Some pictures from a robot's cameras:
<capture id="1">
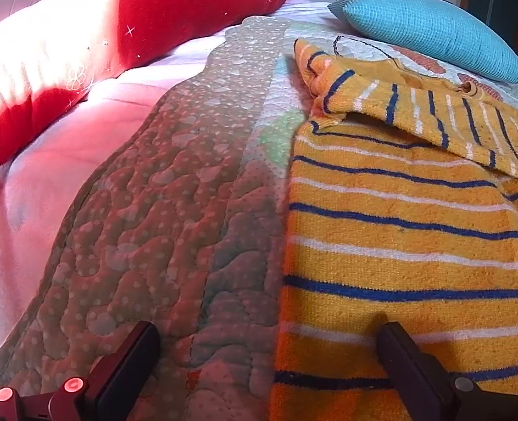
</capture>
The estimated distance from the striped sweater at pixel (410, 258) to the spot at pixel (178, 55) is 0.461 meters.
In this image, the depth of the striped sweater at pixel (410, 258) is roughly 0.120 meters.
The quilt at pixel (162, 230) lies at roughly 0.142 meters from the camera.
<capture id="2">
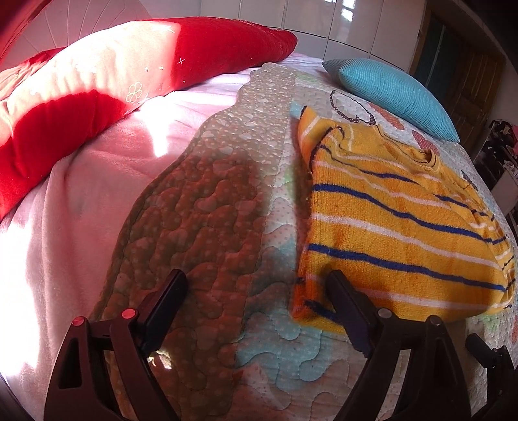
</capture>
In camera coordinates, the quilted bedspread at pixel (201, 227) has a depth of 0.134 meters.
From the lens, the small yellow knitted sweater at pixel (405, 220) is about 0.117 meters away.
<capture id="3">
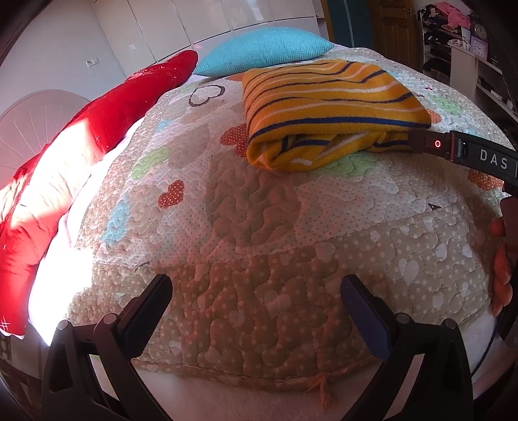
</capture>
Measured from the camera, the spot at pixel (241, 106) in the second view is 0.258 meters away.
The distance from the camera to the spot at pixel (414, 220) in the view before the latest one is 0.116 meters.
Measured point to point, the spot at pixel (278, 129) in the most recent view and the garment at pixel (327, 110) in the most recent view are 0.049 meters apart.
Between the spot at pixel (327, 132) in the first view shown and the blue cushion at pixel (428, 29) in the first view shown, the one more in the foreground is the spot at pixel (327, 132) in the first view shown.
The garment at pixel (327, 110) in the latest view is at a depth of 0.149 meters.
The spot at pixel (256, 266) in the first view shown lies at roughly 0.128 meters from the camera.
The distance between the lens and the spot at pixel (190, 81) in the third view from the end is 0.272 meters.
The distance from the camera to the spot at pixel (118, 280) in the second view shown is 0.100 meters.
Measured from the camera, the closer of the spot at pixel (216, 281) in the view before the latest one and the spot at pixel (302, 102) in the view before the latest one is the spot at pixel (216, 281) in the view before the latest one.
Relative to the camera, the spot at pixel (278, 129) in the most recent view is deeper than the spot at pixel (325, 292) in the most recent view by 0.036 meters.
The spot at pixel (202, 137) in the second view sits 0.192 meters from the camera.
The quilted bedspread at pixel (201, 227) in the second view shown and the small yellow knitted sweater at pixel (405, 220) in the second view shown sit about 0.148 meters from each other.
